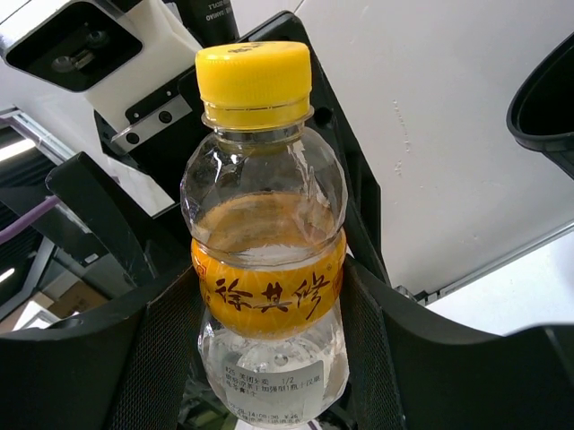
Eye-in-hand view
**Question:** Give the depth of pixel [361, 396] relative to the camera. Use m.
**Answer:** 0.095

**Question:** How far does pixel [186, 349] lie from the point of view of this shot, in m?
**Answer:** 0.114

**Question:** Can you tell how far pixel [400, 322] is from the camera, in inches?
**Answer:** 3.0

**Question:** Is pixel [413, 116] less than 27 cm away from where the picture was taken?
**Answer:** no

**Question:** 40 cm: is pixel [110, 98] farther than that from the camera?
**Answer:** no

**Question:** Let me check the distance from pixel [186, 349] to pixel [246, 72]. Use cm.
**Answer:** 8.7

